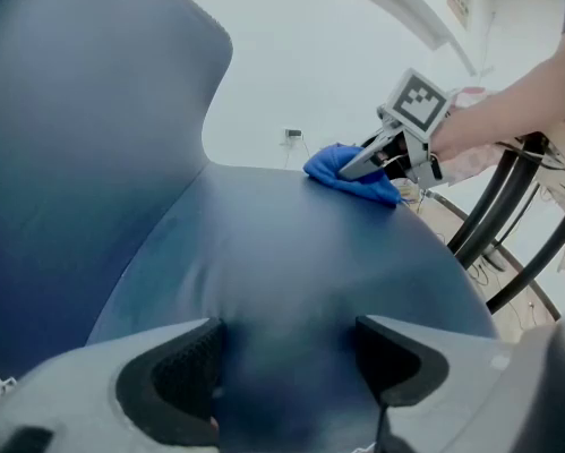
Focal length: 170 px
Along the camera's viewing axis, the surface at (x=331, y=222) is 0.202 metres out.
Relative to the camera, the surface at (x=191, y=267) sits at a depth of 0.133 metres.
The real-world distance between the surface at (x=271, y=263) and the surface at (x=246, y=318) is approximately 0.053 metres.
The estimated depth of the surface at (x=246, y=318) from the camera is 0.106 metres.
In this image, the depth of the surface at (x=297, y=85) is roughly 0.725 metres.
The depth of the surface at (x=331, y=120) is 0.891 metres.
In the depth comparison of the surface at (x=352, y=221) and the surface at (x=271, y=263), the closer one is the surface at (x=271, y=263).
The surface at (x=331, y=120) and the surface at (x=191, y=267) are 1.063 metres apart.
